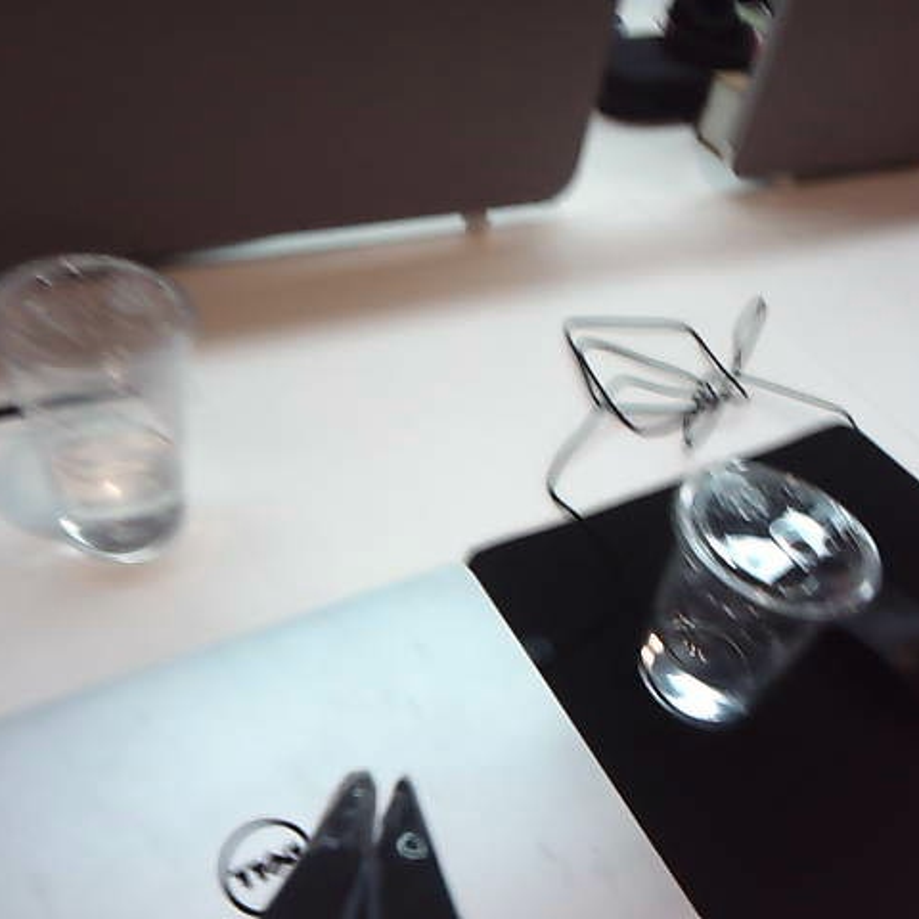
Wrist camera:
From fingertips to the coffee cup seen at <757, 584>, what's the distance? -> 326 mm.
From fingertips to the laptop seen at <127, 768>, what's the distance? -> 347 mm.
